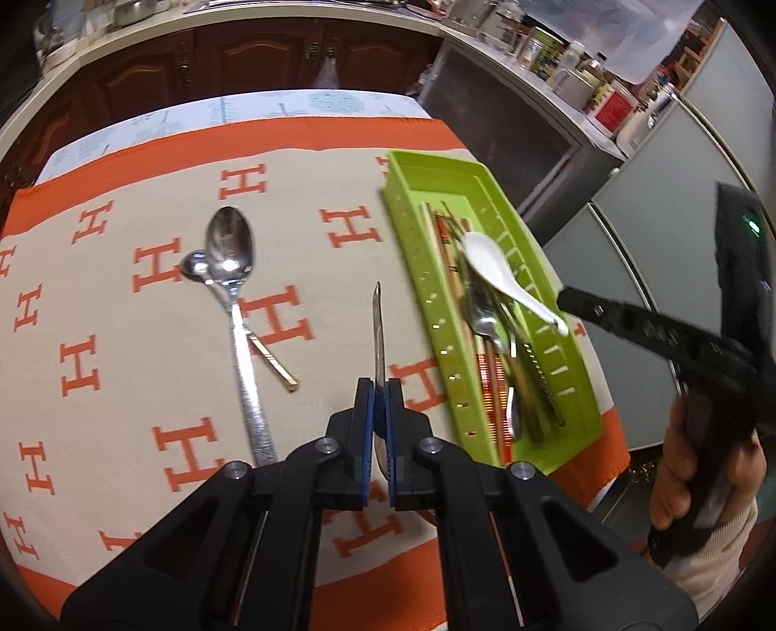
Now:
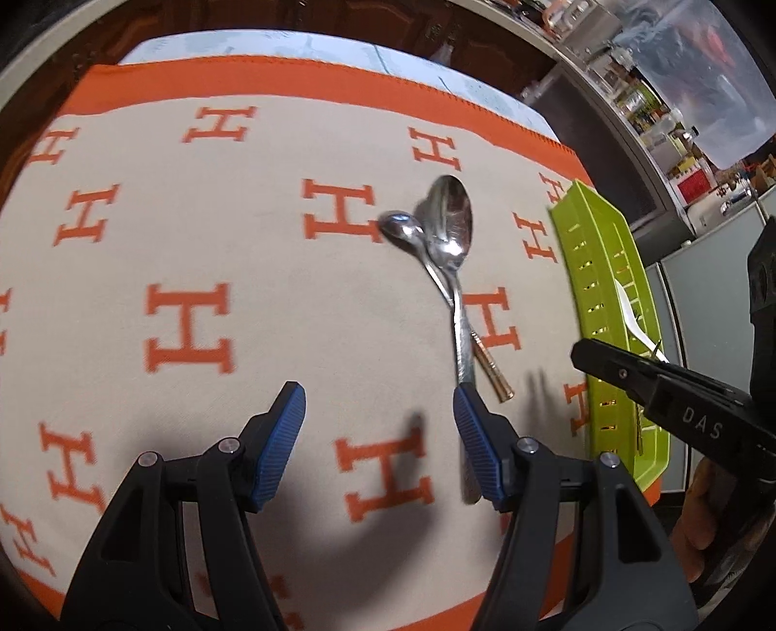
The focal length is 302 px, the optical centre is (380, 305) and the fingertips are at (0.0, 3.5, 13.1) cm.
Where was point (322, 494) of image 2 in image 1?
[151, 468]
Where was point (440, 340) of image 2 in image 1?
[223, 346]
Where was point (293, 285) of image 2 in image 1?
[127, 326]
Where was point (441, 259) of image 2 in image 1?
[221, 278]
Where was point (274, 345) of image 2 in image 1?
[118, 368]
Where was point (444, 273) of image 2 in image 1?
[225, 290]
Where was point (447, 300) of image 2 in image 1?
[228, 312]
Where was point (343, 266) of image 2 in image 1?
[155, 305]
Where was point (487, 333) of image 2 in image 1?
[271, 331]
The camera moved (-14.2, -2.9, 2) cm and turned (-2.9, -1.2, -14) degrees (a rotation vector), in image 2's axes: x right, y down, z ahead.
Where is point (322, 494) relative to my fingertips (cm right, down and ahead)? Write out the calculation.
Same point in image 1: (151, 468)
Lens distortion: too large to triangulate
Depth by eye ≈ 12.2 cm
Right of the camera ≈ -2.8 cm
Down from the camera ≈ 9.0 cm
Offset = (right, down, depth) - fingertips = (-2.8, 9.0, 12.2) - (0.0, 3.5, 13.1) = (-2.8, 5.5, -0.9) cm
Between the fingers? no
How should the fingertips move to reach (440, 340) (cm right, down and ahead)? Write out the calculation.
Same point in image 1: (223, 346)
Lens distortion: too large to triangulate
Depth by eye ≈ 17.2 cm
Right of the camera = (x - centre x) * depth / focal length = (440 - 380) * 17.2 / 302 = 3.4 cm
Down from the camera = (y - centre y) * depth / focal length = (340 - 305) * 17.2 / 302 = 2.0 cm
Offset = (right, down, depth) - fingertips = (3.4, 2.0, 17.2) - (0.0, 3.5, 13.1) = (3.4, -1.5, 4.1) cm
Between the fingers? no
